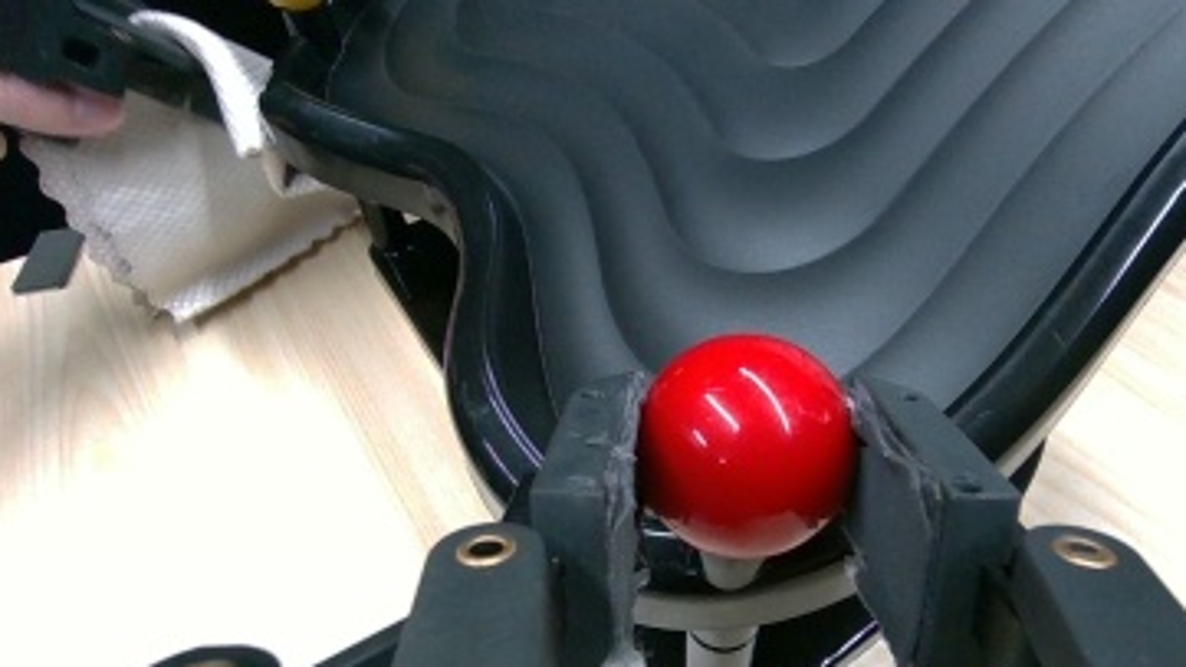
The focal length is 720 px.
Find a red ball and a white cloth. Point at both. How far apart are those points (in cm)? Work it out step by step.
Red ball: at (747, 445), depth ≈ 9.0 cm
White cloth: at (192, 221), depth ≈ 28.5 cm
Offset in the image plane ≈ 21.9 cm
Depth offset = 28.5 − 9.0 = 19.5 cm
Total distance = √(offset in the image plane² + depth offset²) = √(21.9² + 19.5²) = 29.3 cm
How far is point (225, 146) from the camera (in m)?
0.28
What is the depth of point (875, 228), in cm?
15.7
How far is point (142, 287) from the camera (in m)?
0.29
